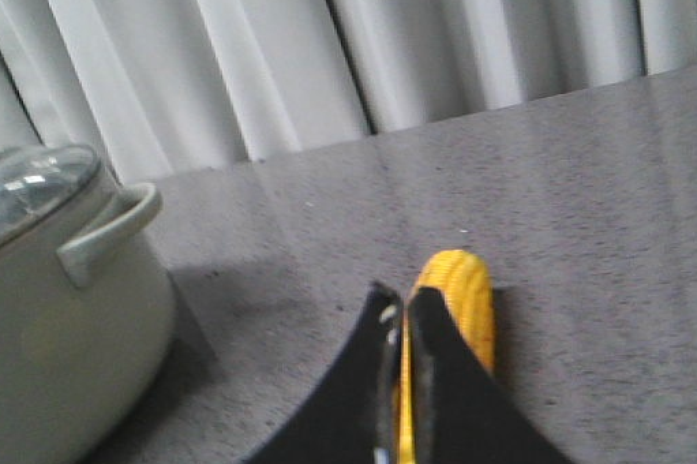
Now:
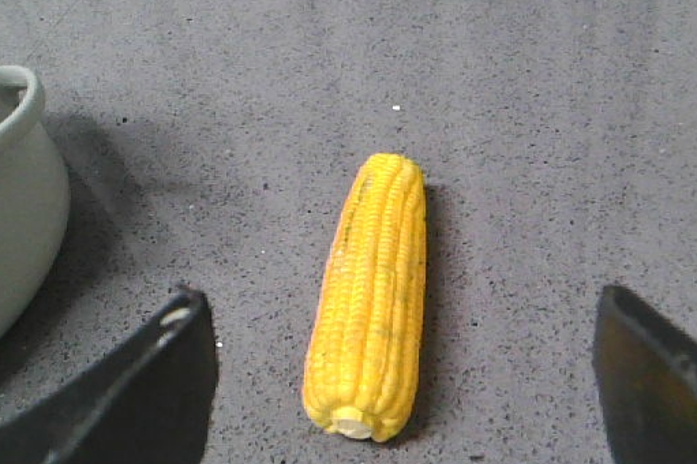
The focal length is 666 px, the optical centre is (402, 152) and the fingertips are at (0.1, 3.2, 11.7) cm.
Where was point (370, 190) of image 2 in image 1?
[434, 276]
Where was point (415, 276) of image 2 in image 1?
[480, 347]
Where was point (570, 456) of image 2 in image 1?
out of view
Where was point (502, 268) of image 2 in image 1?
[576, 350]
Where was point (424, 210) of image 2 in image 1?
[490, 298]
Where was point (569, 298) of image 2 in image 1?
[649, 369]
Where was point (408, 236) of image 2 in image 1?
[472, 312]
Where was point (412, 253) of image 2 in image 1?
[476, 326]
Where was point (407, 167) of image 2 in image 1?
[470, 259]
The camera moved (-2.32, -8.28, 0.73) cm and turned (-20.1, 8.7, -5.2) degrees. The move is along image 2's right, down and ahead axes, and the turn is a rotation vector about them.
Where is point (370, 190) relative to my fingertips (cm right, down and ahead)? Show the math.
In image 1: (434, 276)
Lens distortion: small
Without the rotation = (434, 276) rotated by (20.1, -8.7, 5.2) degrees = (331, 38)
Shift in y = 38 - 190 = -152 px
Pixels from centre = 38 - 152 = -114 px
Depth = (focal length * move down - pixels from centre * move ahead) / shift = (666 * (-8.28) - (-114) * 0.73) / (-152) = (-5514.48 - (-83.22)) / (-152) = -5431.26 / (-152) = 35.7 cm
Right of the camera = (x - centre x) * depth / focal length = (370 - 402) * 35.7 / 666 = -1.7 cm
Down from the camera = (y - centre y) * depth / focal length = (190 - 152) * 35.7 / 666 = 2.0 cm
Offset = (right, down, depth) - fingertips = (-1.7, 2.0, 35.7) - (0.1, 3.2, 11.7) = (-1.8, -1.2, 24.0) cm
Would the fingertips close on that exact spot? no
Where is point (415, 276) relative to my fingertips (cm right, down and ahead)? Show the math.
In image 1: (480, 347)
Lens distortion: small
Without the rotation = (480, 347) rotated by (20.1, -8.7, 5.2) degrees = (370, 109)
Shift in y = 109 - 276 = -167 px
Pixels from centre = 109 - 152 = -43 px
Depth = (focal length * move down - pixels from centre * move ahead) / shift = (666 * (-8.28) - (-43) * 0.73) / (-167) = (-5514.48 - (-31.39)) / (-167) = -5483.09 / (-167) = 32.8 cm
Right of the camera = (x - centre x) * depth / focal length = (415 - 402) * 32.8 / 666 = 0.6 cm
Down from the camera = (y - centre y) * depth / focal length = (276 - 152) * 32.8 / 666 = 6.1 cm
Offset = (right, down, depth) - fingertips = (0.6, 6.1, 32.8) - (0.1, 3.2, 11.7) = (0.5, 2.9, 21.1) cm
Would the fingertips close on that exact spot? no
